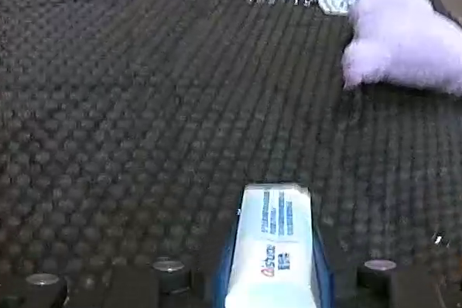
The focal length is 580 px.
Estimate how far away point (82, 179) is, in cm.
21.5
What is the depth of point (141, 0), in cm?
35.0
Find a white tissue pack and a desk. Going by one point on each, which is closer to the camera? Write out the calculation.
White tissue pack: at (273, 293), depth ≈ 10.3 cm
Desk: at (145, 107), depth ≈ 26.4 cm
Compare the depths: 10.3 < 26.4
Closer to the camera: white tissue pack
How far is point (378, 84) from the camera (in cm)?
33.6
